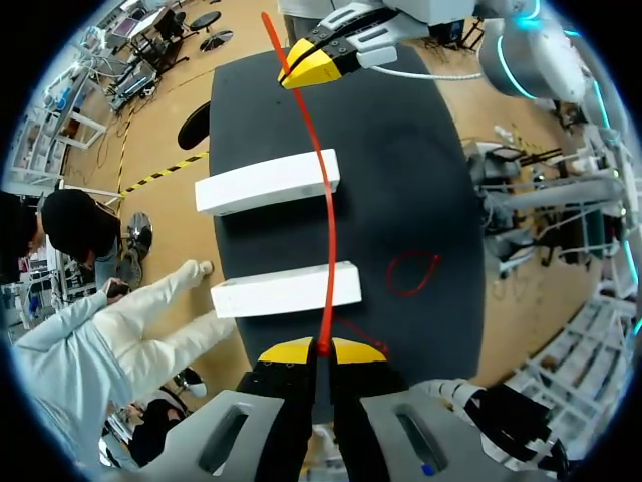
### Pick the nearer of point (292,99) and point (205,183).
point (205,183)

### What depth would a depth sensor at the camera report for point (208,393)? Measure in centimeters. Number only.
132.5

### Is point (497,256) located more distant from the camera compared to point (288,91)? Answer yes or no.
Yes.

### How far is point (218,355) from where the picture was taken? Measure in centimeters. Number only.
131.5

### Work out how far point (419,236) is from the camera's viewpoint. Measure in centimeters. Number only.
47.4

